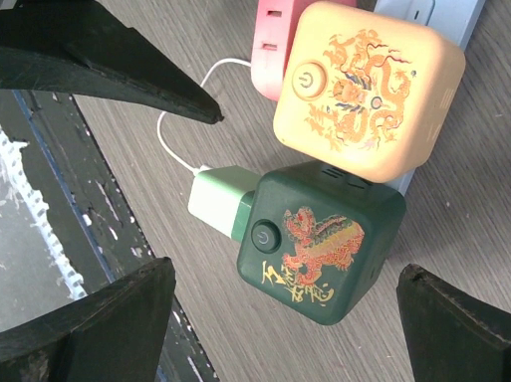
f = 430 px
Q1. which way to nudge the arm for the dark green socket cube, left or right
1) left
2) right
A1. 2)

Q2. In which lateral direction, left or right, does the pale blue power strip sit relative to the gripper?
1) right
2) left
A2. 1)

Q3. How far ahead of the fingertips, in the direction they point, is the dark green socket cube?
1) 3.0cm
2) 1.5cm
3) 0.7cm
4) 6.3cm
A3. 1)

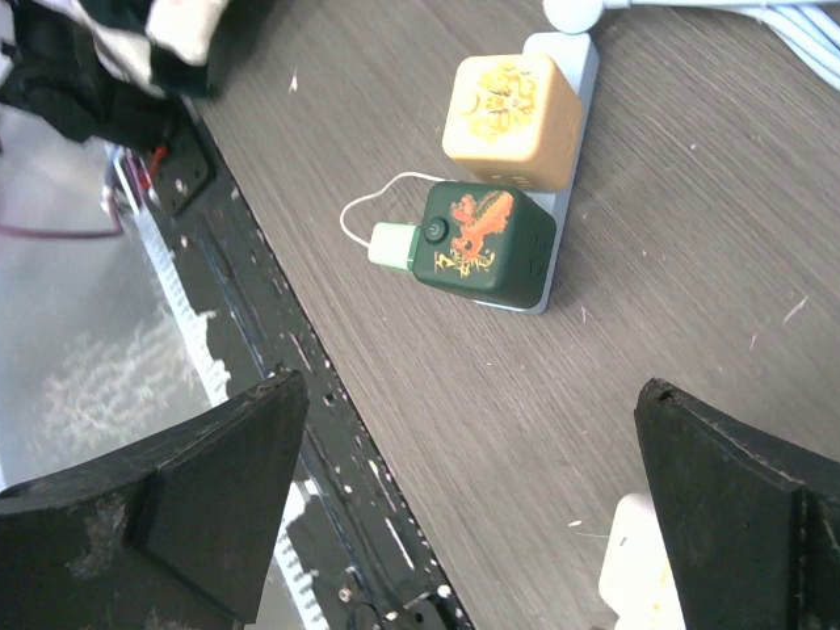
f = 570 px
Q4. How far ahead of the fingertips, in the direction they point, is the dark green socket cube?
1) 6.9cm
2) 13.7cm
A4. 2)

